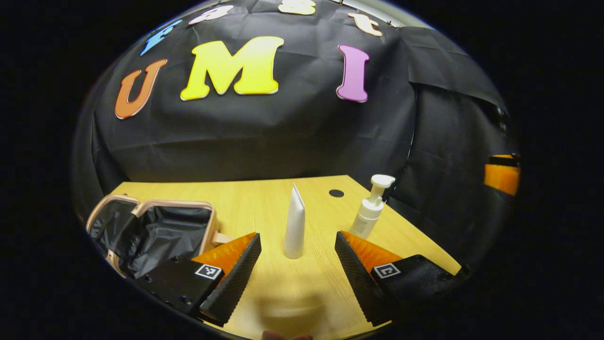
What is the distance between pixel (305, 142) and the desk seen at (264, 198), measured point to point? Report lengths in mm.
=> I get 257 mm.
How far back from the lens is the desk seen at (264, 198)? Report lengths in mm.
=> Roughly 425 mm from the viewpoint.
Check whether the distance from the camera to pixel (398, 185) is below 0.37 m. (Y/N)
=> N
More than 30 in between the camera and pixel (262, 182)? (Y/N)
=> N
